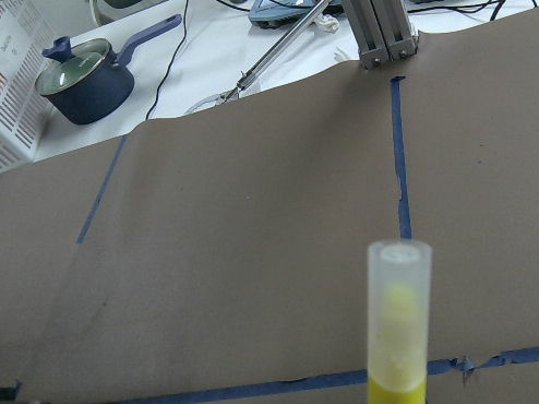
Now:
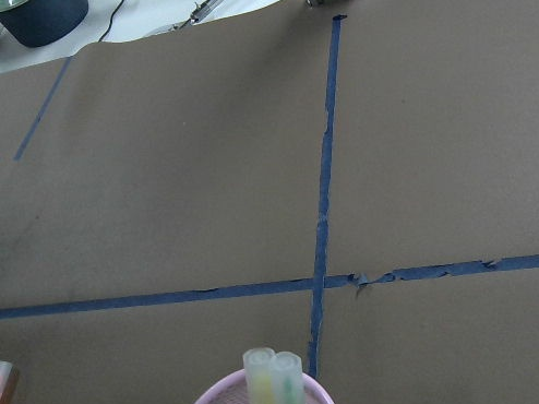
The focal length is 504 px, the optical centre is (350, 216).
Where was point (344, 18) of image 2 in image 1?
[402, 79]
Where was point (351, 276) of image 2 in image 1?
[455, 361]
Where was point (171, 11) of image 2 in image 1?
[217, 81]
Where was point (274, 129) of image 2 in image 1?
[344, 199]
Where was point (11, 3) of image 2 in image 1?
[62, 85]
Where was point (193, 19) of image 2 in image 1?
[240, 87]
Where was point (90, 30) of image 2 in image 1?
[137, 104]
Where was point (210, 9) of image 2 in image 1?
[255, 76]
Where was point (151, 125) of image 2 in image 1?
[214, 200]
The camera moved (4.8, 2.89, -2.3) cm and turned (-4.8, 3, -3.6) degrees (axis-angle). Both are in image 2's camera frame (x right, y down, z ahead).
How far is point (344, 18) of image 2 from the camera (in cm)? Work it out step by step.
In image 1: (402, 79)
Lens distortion: small
With the camera's turn undone = (402, 79) rotated by (4.8, -3, 3.6) degrees = (386, 36)
Shift in x = 386 − 344 = 42 px
Pixels from centre = 386 − 350 = 36 px
Depth = (focal length × move right − pixels from centre × move ahead) ÷ shift = (504 × 4.8 − 36 × (-2.3)) ÷ 42 = (2419.2 − (-82.8)) ÷ 42 = 2502 ÷ 42 = 59.6 cm
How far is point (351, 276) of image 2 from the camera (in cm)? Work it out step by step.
In image 1: (455, 361)
Lens distortion: small
With the camera's turn undone = (455, 361) rotated by (4.8, -3, 3.6) degrees = (418, 320)
Shift in x = 418 − 351 = 67 px
Pixels from centre = 418 − 350 = 68 px
Depth = (focal length × move right − pixels from centre × move ahead) ÷ shift = (504 × 4.8 − 68 × (-2.3)) ÷ 67 = (2419.2 − (-156.4)) ÷ 67 = 2575.6 ÷ 67 = 38.4 cm
